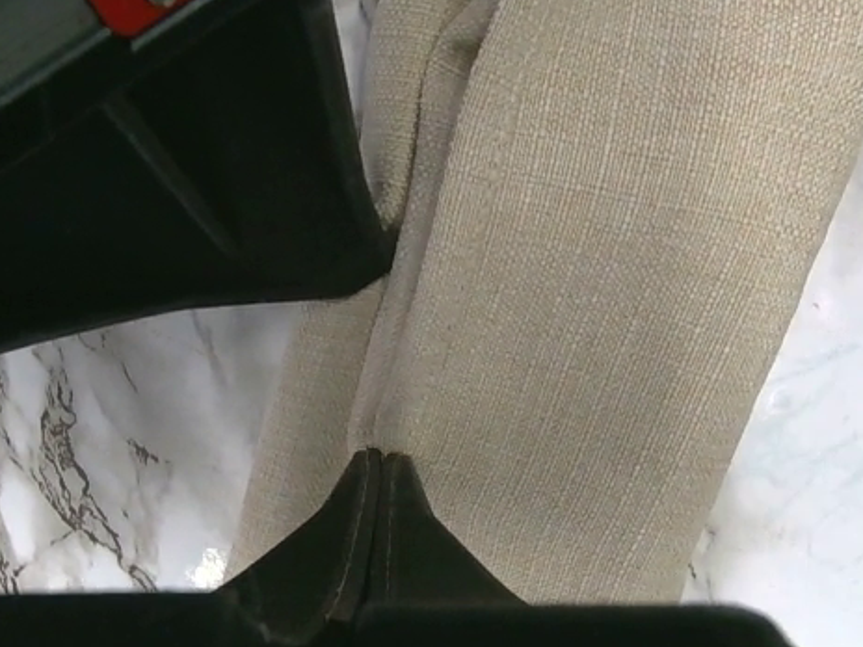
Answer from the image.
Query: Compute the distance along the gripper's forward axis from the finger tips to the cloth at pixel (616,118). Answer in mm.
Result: Still 43 mm.
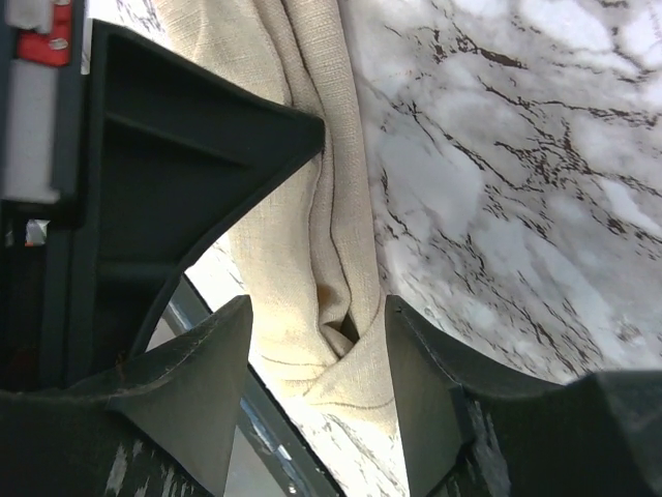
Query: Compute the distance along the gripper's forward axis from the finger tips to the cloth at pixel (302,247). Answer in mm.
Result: Still 32 mm.
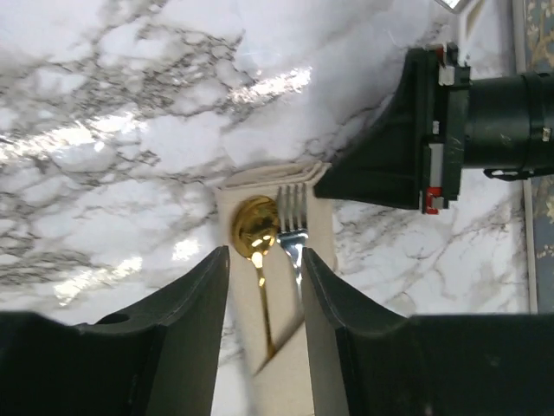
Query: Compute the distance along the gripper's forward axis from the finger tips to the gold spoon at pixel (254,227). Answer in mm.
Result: Still 74 mm.
